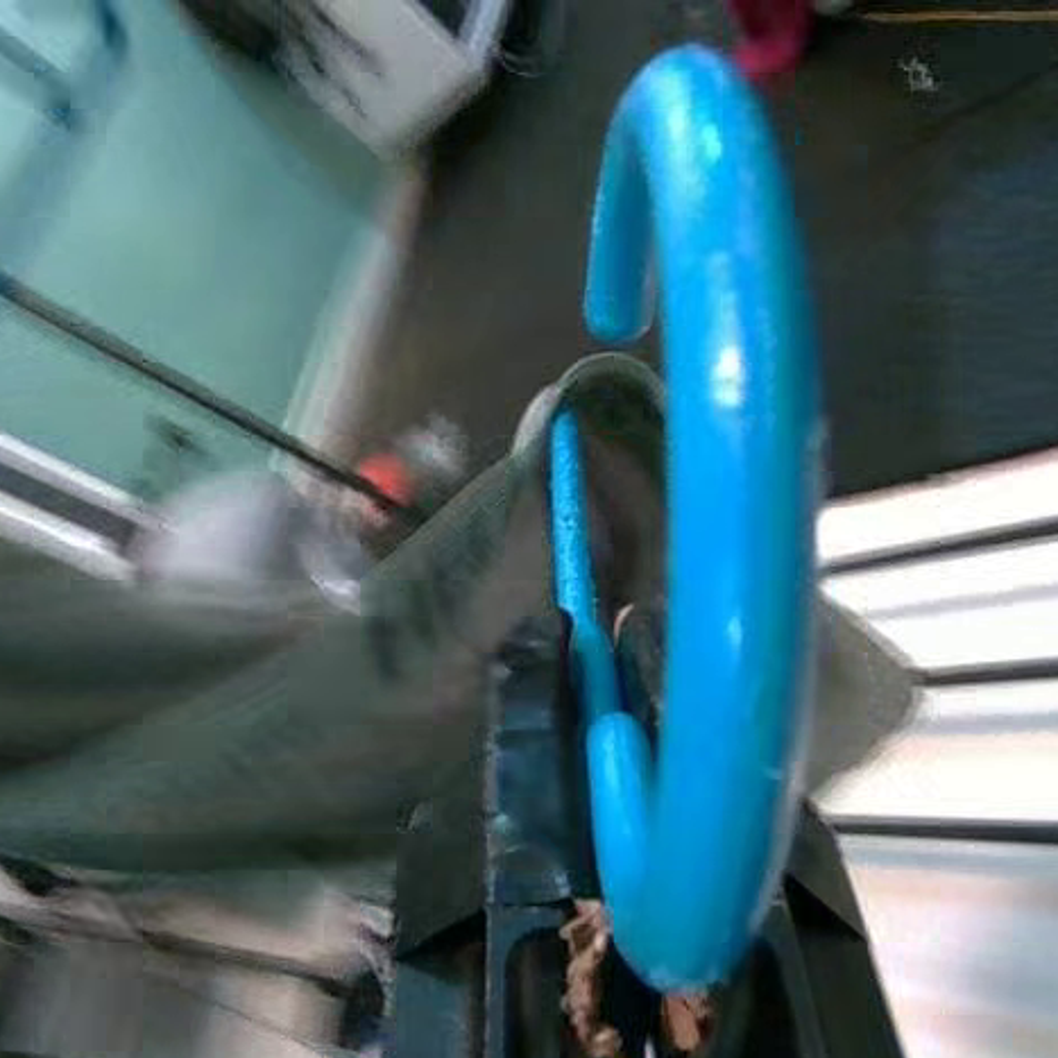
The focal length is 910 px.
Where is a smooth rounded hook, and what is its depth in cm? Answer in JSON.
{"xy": [698, 499], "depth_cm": 4.7}
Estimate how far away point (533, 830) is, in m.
0.068
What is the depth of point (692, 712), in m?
0.050
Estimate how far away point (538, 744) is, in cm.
7.5
